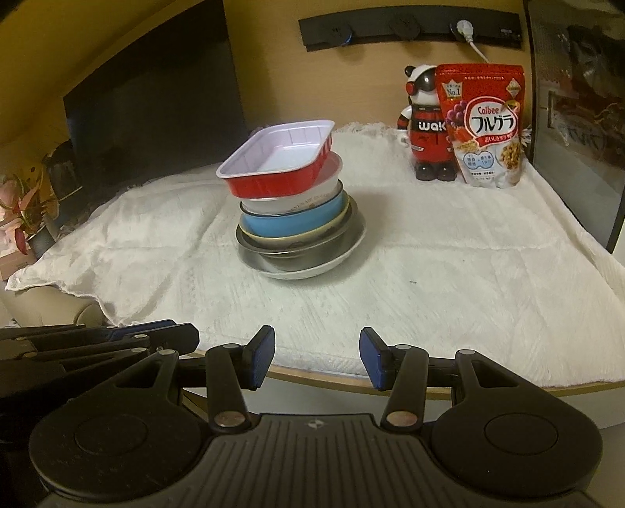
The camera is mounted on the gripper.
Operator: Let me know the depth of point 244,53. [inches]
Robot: approximately 24.0 in
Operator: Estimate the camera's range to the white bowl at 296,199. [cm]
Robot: approximately 32.4 cm
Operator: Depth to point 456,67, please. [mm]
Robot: approximately 403 mm
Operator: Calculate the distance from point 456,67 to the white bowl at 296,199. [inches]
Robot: approximately 15.7 in
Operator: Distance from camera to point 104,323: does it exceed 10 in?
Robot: yes
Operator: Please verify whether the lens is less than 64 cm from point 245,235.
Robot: yes
